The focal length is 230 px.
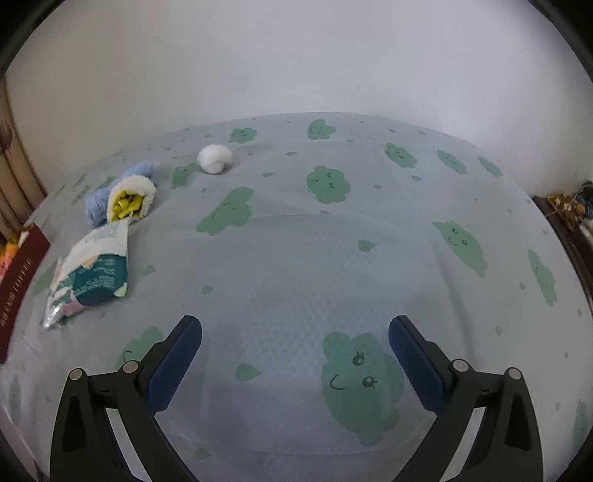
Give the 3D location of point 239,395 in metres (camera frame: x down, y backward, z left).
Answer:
(0.078, -0.104, 0.030)

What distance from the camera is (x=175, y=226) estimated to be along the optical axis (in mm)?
199

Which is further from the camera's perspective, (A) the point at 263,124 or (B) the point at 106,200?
(A) the point at 263,124

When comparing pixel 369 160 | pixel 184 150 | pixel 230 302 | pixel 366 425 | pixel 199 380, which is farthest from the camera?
pixel 184 150

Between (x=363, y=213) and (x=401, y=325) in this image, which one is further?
(x=363, y=213)

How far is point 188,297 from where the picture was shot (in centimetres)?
14.7

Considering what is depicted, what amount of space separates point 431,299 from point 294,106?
39.1cm

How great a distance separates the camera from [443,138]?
32.3 cm

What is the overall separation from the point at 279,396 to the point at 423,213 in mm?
194

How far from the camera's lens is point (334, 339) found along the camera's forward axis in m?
0.123

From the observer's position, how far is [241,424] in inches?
3.65

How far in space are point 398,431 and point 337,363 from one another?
5.5 centimetres

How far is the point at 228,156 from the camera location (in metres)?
0.251

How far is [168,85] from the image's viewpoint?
1.024ft

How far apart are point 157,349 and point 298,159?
0.251 m

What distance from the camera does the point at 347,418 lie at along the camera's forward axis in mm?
93

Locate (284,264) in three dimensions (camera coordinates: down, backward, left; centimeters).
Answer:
(0.9, -16.1, 0.7)

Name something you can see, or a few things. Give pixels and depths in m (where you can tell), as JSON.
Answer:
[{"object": "pale blue bedsheet", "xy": [297, 260], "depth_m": 0.164}, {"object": "dark red box", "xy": [19, 286]}]
